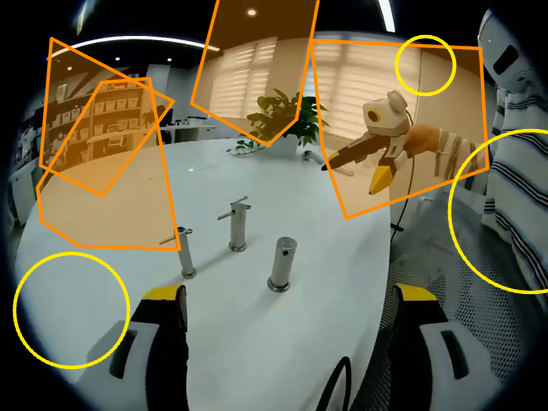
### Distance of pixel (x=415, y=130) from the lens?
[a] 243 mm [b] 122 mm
a

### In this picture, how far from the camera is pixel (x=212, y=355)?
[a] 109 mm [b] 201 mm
a

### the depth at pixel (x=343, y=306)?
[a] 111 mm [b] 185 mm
b

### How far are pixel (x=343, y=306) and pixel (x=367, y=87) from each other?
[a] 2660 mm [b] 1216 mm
a

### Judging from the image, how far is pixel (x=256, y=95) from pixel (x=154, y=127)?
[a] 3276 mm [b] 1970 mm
b

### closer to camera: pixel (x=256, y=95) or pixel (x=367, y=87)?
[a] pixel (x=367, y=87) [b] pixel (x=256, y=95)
a

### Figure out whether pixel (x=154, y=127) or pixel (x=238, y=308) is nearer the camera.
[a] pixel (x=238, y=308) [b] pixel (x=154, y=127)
a

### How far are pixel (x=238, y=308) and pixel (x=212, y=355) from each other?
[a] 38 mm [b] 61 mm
b

